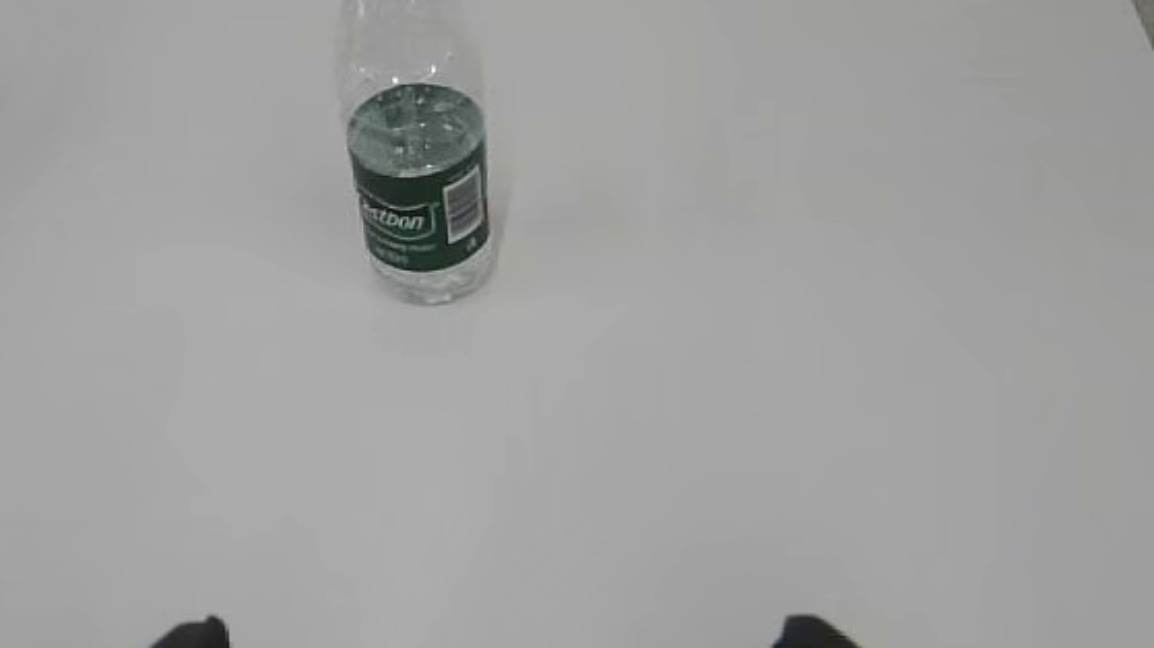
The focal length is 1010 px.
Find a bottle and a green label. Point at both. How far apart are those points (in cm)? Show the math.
Bottle: at (407, 62), depth ≈ 38.3 cm
Green label: at (426, 223), depth ≈ 43.0 cm
Difference in the image plane ≈ 5.0 cm
Depth difference = 43.0 - 38.3 = 4.7 cm
Distance = sqrt(difference in the image plane^2 + depth difference^2) = sqrt(5.0^2 + 4.7^2) = 6.9 cm
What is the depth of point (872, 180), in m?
0.507
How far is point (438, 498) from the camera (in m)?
0.408
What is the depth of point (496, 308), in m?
0.470
